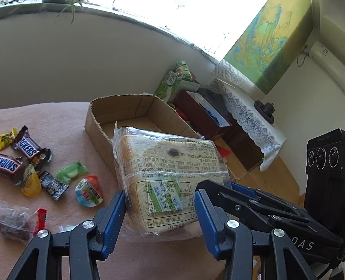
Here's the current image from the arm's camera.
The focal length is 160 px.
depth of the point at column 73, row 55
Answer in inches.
roughly 19.8 in
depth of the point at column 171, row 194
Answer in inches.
roughly 4.3 in
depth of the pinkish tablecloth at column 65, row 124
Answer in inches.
roughly 9.7 in
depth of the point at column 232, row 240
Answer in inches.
roughly 2.6 in
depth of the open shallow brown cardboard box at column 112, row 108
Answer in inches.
roughly 11.4 in
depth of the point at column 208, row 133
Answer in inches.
roughly 32.5 in
